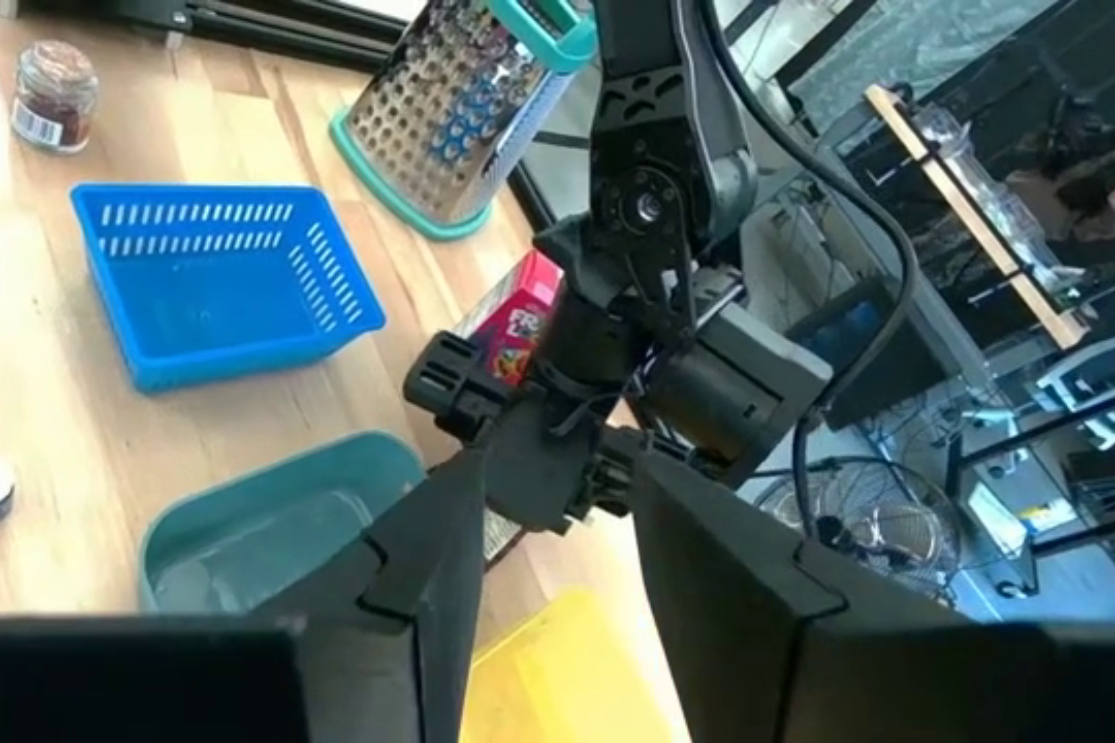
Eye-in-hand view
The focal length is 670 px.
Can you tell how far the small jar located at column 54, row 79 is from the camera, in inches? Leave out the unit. 15.0
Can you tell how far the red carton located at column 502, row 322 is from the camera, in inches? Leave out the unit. 17.3
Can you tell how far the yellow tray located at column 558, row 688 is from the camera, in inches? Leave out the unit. 17.0
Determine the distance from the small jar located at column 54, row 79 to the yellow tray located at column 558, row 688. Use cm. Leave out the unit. 47.6
